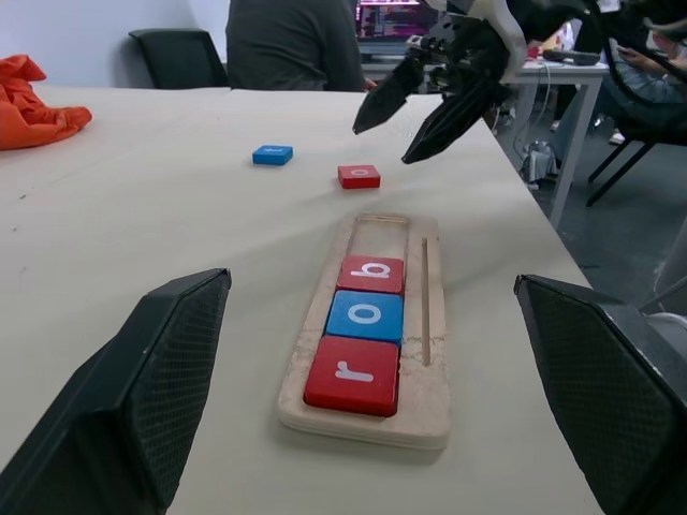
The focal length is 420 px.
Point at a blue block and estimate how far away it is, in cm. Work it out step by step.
Position in the image: (359, 315)
Endpoints: (331, 309), (402, 321)
Size in the image = √((402 − 331)² + (321 − 309)²) = 72 px
Actual size ≈ 3.1 cm
Depth = focal length × actual size / size in the image = 420 × 3.1 / 72 = 18.1 cm
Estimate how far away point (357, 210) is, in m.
0.306
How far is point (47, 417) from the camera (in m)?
0.056
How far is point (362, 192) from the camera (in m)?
0.327
